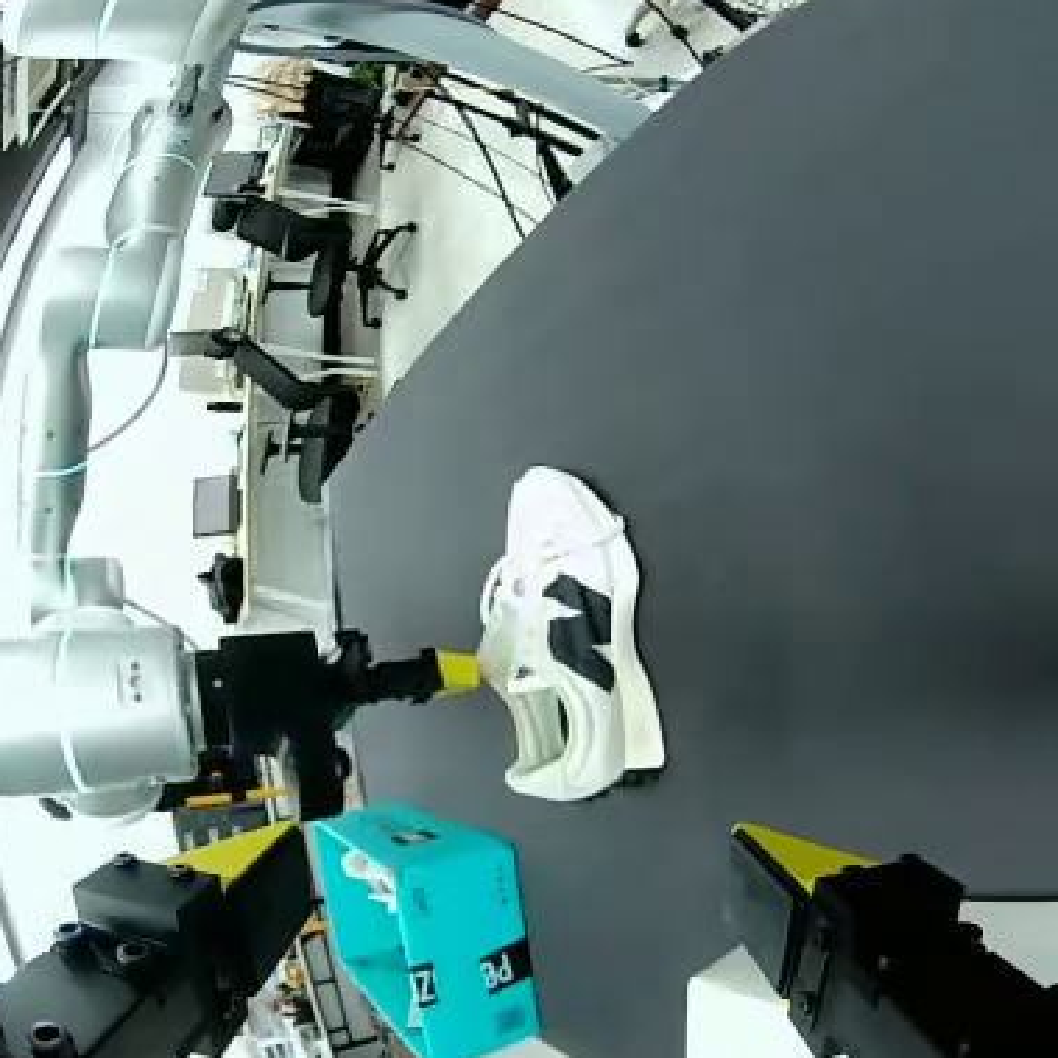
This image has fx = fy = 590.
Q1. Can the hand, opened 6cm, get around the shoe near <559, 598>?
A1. no

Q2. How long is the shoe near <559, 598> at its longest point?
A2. 28.0cm

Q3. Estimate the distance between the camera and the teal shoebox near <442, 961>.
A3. 58.7cm

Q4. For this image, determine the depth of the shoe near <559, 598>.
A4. 45.9cm

